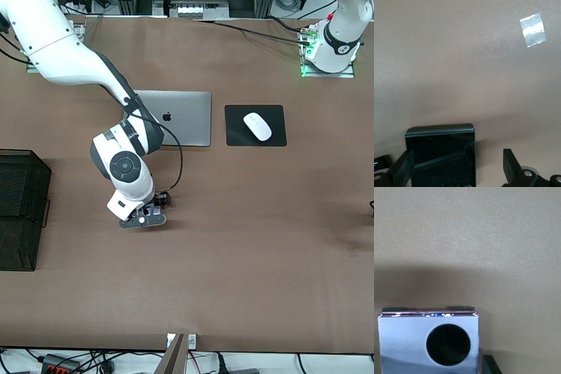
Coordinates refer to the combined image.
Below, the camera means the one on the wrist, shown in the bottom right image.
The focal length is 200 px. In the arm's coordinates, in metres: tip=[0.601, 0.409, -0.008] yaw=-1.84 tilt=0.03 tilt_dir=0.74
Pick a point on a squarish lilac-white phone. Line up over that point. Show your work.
Squarish lilac-white phone: at (428, 363)
Where the gripper would land: (426, 358)
Gap right in the image ≈ 0.003 m
Gap up in the image ≈ 0.007 m, after correcting for the viewing angle (in raw pixels, the point is below the landing spot)
Image right, in the arm's axes = (cos(yaw), sin(yaw)) = (cos(-1.84), sin(-1.84)) = (-0.266, -0.964)
Image up, in the arm's axes = (-sin(yaw), cos(yaw)) = (0.964, -0.266)
Move = gap right × image right + gap up × image up = 0.003 × (-0.266, -0.964) + 0.007 × (0.964, -0.266) = (0.006, -0.005) m
Target = tip + move = (0.601, 0.409) + (0.006, -0.005) = (0.607, 0.404) m
Distance to move = √(0.006² + (-0.005)²) = 0.008 m
Lined up already (within 0.02 m)? 0.008 < 0.02, so yes
